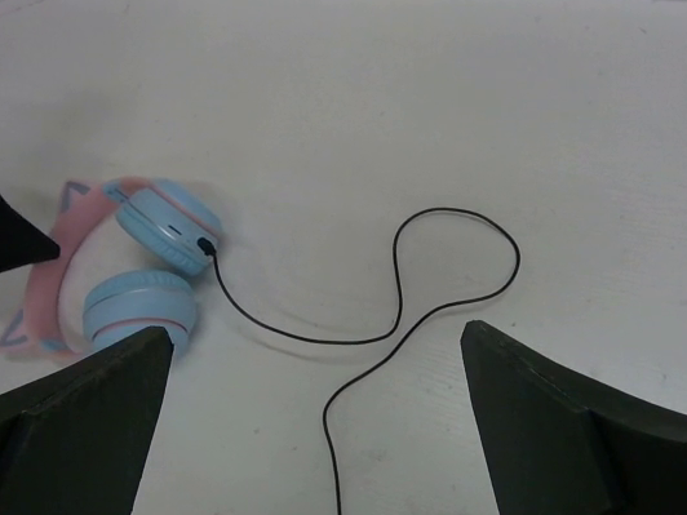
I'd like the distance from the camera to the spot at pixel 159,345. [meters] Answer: 0.140 m.
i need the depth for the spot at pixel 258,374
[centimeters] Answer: 39.4 cm.
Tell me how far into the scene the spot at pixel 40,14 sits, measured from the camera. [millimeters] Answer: 645 mm.
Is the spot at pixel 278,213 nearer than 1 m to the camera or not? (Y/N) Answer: Y.
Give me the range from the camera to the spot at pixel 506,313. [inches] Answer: 14.7 in.
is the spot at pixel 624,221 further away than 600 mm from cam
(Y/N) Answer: N.
